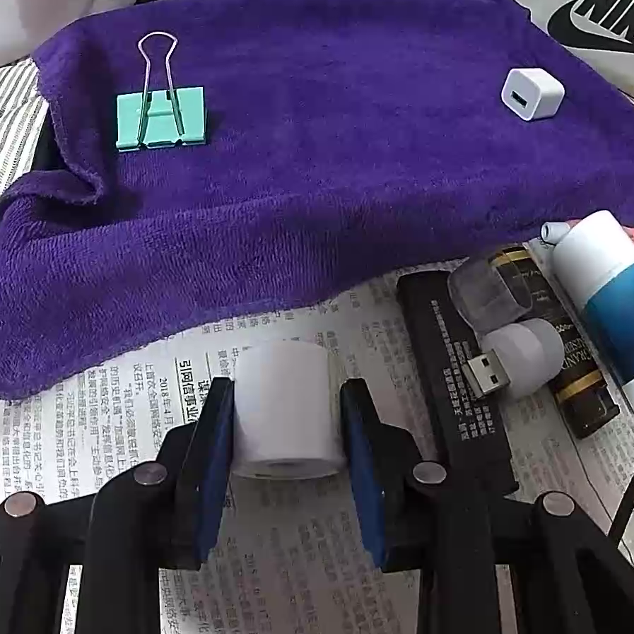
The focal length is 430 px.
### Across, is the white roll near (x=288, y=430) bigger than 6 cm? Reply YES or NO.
NO.

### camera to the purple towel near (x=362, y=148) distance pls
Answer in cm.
19.0

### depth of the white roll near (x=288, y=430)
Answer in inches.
3.8

